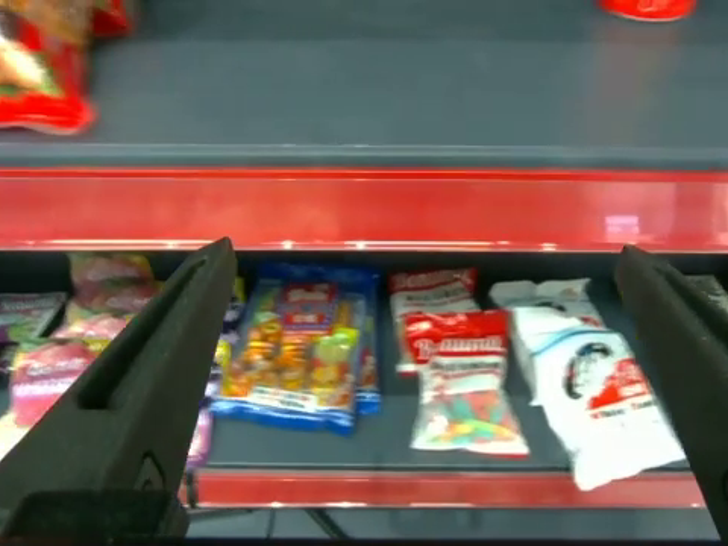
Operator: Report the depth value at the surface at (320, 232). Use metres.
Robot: It's roughly 0.245 m from the lens.
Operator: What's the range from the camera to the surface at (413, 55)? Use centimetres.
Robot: It's roughly 31.9 cm from the lens.
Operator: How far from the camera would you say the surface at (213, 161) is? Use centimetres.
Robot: Maybe 24.1 cm.
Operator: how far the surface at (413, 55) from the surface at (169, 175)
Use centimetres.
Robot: 17.3 cm or so.
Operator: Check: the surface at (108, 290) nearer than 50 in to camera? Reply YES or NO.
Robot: YES
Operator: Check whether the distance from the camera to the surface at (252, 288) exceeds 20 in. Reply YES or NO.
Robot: YES
